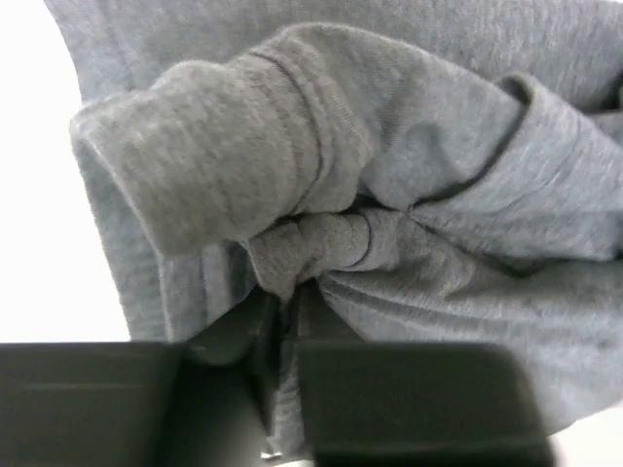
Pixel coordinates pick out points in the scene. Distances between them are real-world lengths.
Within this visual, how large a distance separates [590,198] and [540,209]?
0.051ft

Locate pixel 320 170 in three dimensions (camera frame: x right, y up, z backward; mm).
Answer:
(5, 20, -113)

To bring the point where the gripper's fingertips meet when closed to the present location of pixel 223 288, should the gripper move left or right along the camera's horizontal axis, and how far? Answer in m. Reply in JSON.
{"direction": "left", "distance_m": 0.023}

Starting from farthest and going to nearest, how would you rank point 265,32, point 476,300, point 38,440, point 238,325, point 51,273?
point 51,273
point 476,300
point 265,32
point 238,325
point 38,440

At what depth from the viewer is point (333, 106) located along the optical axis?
107 millimetres

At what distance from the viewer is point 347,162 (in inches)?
4.52

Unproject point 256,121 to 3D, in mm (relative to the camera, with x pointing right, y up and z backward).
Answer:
(-12, 30, -98)

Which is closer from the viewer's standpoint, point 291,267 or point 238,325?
point 238,325

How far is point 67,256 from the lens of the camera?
20.5 cm

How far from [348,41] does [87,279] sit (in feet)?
0.63

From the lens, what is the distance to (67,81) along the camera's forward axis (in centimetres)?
14.4

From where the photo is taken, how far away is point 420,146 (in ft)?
0.40

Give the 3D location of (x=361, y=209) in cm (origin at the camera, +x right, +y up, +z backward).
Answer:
(2.0, 1.0, -13.6)

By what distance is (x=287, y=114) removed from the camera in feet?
0.34

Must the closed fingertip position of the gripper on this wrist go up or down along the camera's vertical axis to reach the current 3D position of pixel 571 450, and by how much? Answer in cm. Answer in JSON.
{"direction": "down", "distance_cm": 16.1}

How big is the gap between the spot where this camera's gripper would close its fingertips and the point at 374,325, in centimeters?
3.7

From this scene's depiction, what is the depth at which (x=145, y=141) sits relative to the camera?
90mm

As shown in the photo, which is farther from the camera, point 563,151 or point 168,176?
point 563,151

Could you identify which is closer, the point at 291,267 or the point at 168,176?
the point at 168,176

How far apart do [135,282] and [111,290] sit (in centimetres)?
10.8

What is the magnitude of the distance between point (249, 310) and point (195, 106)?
0.05m

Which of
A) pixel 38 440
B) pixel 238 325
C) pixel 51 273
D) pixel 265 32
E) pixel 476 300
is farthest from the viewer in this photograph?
pixel 51 273

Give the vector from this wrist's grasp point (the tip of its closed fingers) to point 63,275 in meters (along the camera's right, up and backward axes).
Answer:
(-0.131, -0.005, -0.066)

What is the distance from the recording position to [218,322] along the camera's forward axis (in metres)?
0.09

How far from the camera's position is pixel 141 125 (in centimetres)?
9.0

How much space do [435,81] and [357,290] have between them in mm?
75

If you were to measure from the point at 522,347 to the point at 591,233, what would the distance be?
0.176ft
